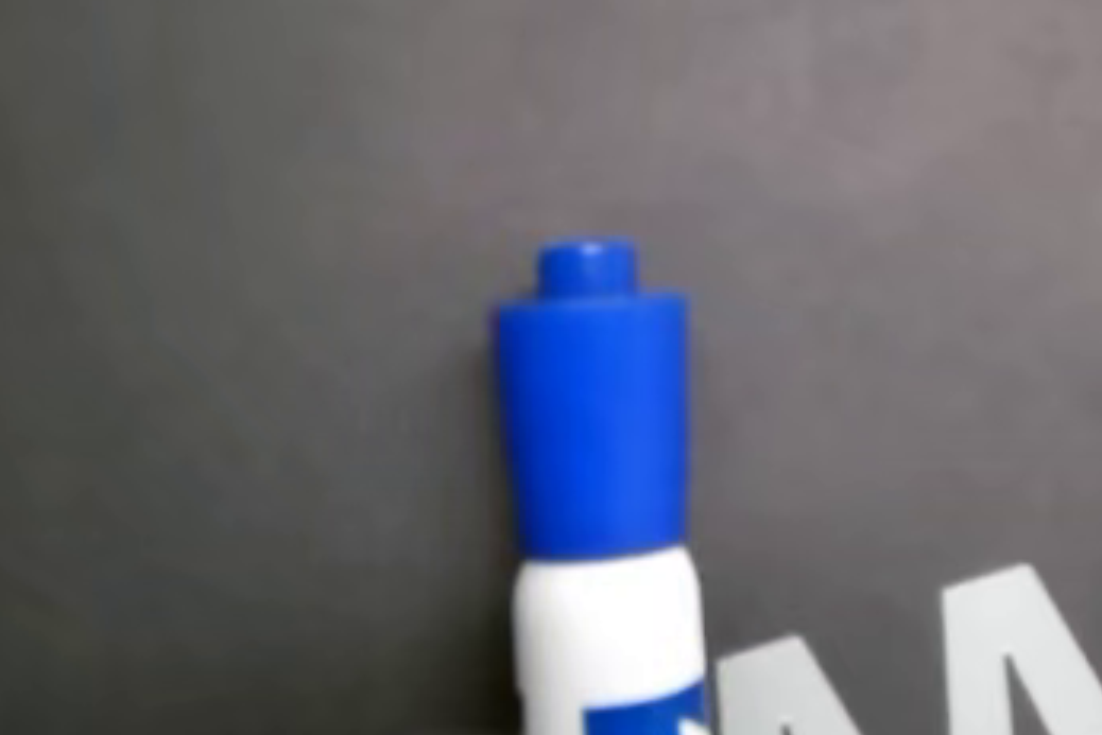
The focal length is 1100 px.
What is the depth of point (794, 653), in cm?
11.2
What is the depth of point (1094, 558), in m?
0.113
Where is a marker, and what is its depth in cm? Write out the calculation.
Position in the image: (593, 392)
Opposite edges: (516, 649), (703, 637)
Size in the image = sqrt((703 - 516)**2 + (649 - 637)**2) = 187 px
True size ~ 1.6 cm
Depth = focal length * true size / size in the image = 1100 * 1.6 / 187 = 9.4 cm
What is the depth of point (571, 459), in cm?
9.4
